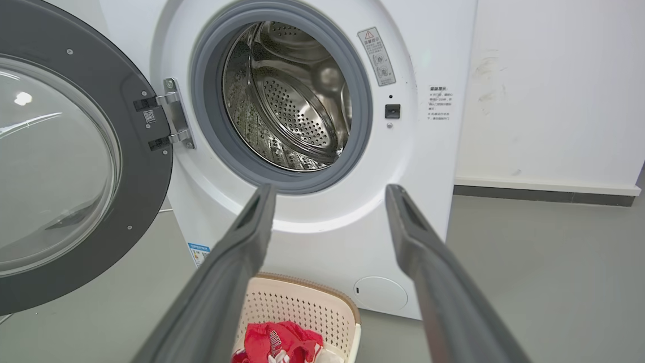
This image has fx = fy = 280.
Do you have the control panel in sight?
No.

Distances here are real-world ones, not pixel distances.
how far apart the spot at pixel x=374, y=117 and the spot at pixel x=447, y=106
Roughly 109 millimeters.

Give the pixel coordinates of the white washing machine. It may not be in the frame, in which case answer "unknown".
x=316, y=242

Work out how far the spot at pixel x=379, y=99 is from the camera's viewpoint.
About 427 millimeters from the camera.

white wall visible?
Yes.

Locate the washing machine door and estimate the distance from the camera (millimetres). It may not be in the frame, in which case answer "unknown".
x=135, y=163, 498 millimeters

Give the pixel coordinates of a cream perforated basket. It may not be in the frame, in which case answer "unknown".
x=310, y=298

